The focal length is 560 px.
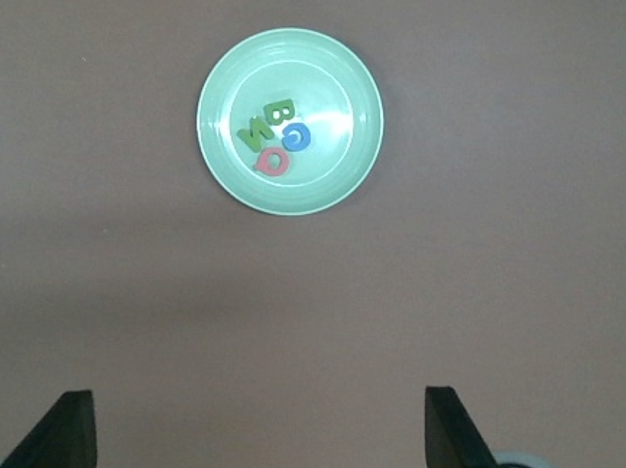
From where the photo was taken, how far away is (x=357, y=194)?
621 mm

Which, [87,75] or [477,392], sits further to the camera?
[477,392]

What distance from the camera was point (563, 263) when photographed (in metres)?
0.64

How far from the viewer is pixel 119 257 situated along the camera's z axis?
24.53 inches

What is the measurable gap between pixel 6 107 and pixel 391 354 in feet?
1.67

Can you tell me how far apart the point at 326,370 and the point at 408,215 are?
198 millimetres

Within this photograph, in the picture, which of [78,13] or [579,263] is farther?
[579,263]

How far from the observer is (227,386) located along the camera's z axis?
64.5 cm

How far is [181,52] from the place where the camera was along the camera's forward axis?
1.953 feet

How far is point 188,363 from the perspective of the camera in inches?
25.21

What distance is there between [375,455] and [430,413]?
1.829 feet

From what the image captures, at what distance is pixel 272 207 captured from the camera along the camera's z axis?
1.981ft

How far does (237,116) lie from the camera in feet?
1.97

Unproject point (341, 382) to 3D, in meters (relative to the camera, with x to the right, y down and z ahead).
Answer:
(0.032, 0.167, 0.648)

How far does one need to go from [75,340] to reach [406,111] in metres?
0.45

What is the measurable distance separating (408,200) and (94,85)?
0.37m

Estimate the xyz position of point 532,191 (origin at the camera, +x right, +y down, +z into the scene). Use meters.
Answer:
(0.244, -0.048, 0.626)

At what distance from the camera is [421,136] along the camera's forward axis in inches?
24.19

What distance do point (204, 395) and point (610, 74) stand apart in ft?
1.90

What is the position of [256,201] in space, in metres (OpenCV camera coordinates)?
(-0.061, -0.036, 0.603)
